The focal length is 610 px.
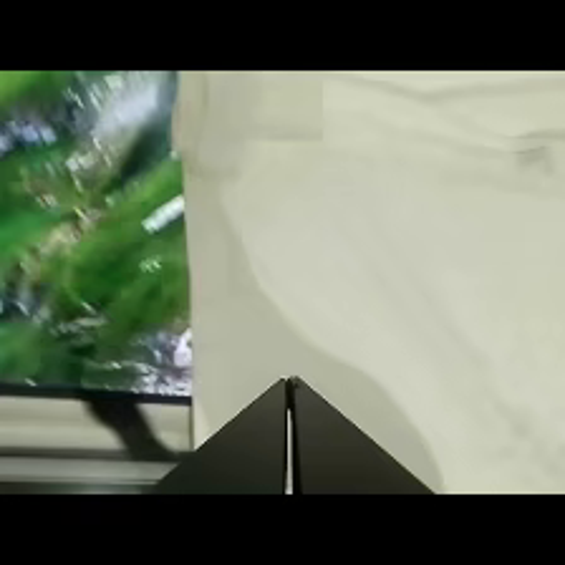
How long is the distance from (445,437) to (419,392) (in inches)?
1.23

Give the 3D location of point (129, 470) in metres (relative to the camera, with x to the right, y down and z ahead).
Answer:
(-0.066, 0.088, 0.301)

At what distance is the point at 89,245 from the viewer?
281 mm

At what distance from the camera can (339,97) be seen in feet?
0.979

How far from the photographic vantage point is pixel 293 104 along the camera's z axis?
29.4 cm

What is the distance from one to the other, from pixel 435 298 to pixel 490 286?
0.034 meters

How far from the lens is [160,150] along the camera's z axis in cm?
28.3

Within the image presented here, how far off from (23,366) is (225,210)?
12.0cm

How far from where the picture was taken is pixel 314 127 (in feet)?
0.976

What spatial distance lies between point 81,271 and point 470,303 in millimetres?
204

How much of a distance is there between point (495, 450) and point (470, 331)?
0.233 feet

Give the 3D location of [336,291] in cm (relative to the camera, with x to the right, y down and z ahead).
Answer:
(3.8, -0.1, 31.3)

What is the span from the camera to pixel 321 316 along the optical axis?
31.3 centimetres

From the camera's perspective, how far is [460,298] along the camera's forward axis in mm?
330

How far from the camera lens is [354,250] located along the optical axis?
312 mm

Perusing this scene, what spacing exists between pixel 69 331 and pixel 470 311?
0.689 ft

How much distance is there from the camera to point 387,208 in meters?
0.313

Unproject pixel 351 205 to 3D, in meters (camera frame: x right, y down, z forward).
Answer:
(0.045, -0.044, 0.308)
